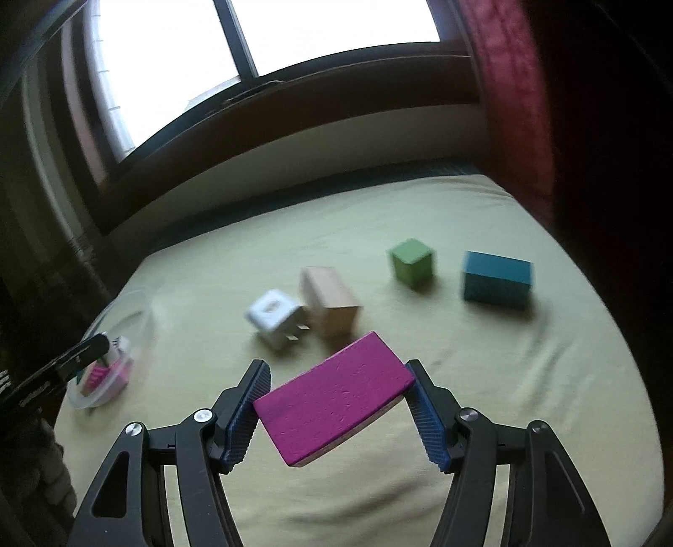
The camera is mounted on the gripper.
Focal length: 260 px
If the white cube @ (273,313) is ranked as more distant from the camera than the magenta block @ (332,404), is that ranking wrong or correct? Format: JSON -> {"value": "correct"}
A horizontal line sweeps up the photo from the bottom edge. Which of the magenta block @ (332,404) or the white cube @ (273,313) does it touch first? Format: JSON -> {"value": "the magenta block"}
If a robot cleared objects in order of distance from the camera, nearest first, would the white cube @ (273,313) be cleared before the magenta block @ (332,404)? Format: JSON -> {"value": "no"}
